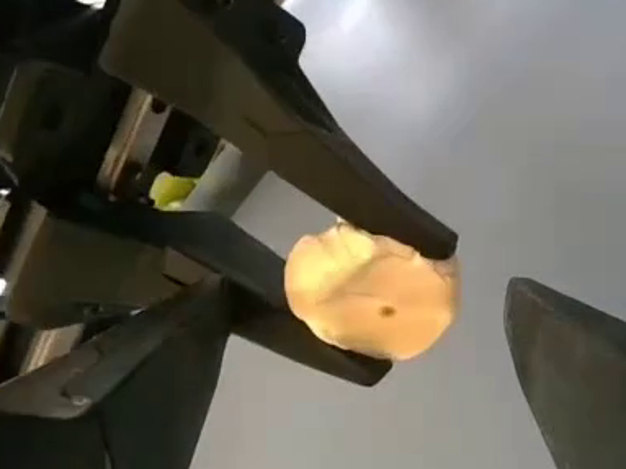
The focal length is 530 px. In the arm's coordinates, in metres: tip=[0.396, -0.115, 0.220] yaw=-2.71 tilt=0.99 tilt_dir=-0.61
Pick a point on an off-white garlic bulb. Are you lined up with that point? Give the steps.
Off-white garlic bulb: pixel (371, 290)
Where the gripper would land if lowered straight down: (372, 296)
Gap right in the image ≈ 0.009 m
Gap up in the image ≈ -0.004 m
Image right, in the arm's axes = (cos(yaw), sin(yaw)) = (cos(-2.71), sin(-2.71)) = (-0.908, -0.418)
Image up, in the arm's axes = (-sin(yaw), cos(yaw)) = (0.418, -0.908)
Move = gap right · image right + gap up · image up = 0.009 · (-0.908, -0.418) + (-0.004) · (0.418, -0.908) = (-0.010, 0.000) m
Target = tip + move = (0.396, -0.115) + (-0.010, 0.000) = (0.386, -0.115) m
Length of the move = √((-0.010)² + 0.000²) = 0.010 m
Lined up (within 0.02 m)? 0.010 < 0.02, so yes
